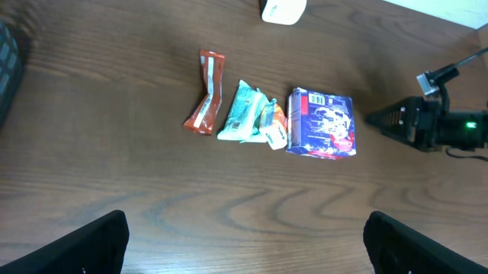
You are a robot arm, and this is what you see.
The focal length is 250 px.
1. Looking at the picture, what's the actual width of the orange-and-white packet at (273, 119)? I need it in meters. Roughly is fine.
0.05 m
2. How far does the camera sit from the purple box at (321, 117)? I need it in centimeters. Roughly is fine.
It's 46 cm away.
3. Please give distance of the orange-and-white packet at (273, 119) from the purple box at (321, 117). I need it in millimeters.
Looks like 97 mm.
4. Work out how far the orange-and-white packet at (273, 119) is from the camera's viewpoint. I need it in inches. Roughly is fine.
About 17 in.
